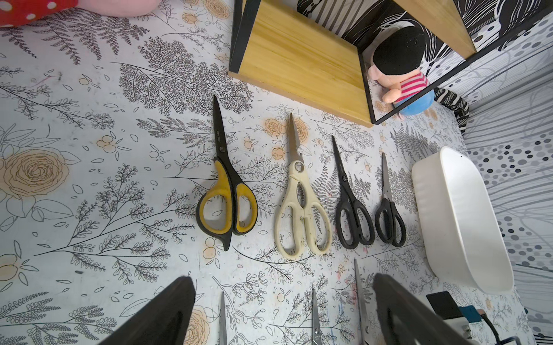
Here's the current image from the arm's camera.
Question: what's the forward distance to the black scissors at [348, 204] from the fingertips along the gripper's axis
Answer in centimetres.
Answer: ~18.2 cm

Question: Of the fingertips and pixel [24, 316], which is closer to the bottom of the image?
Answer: pixel [24, 316]

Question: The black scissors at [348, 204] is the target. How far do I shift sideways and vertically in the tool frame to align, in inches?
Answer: right: 4.1 in / down: 3.3 in

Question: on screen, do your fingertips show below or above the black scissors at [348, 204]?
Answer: below

